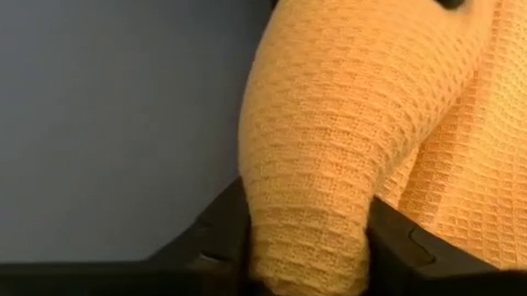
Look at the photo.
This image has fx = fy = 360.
left-right and up-down from the tool axis to the cloth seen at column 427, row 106 - 3.2 centimetres right, then 2.9 centimetres up
